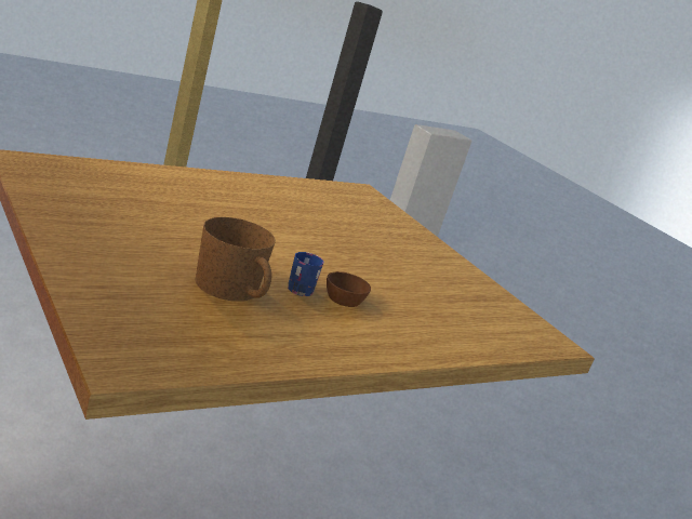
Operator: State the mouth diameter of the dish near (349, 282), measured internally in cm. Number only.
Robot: 6.0
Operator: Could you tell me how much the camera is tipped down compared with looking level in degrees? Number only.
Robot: 22
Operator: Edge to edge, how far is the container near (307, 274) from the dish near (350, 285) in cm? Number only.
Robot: 1.2
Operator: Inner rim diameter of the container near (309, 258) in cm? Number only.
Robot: 3.9
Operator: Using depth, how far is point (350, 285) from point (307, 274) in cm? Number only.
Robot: 9.1
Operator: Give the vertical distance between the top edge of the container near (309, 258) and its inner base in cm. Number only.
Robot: 4.6
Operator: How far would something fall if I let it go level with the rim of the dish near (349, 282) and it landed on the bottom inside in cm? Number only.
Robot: 2.1
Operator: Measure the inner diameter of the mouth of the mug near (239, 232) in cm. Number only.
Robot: 9.3
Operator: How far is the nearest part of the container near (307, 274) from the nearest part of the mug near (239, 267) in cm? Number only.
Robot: 4.3
